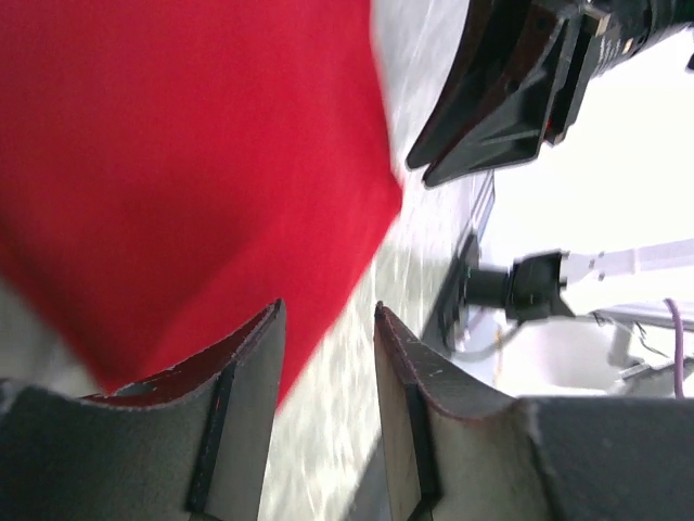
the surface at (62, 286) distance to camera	0.134 m
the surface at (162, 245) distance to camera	0.165 m
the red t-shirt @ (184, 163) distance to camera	0.172 m
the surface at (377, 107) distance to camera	0.321 m
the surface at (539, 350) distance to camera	1.082 m
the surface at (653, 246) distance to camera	0.457 m
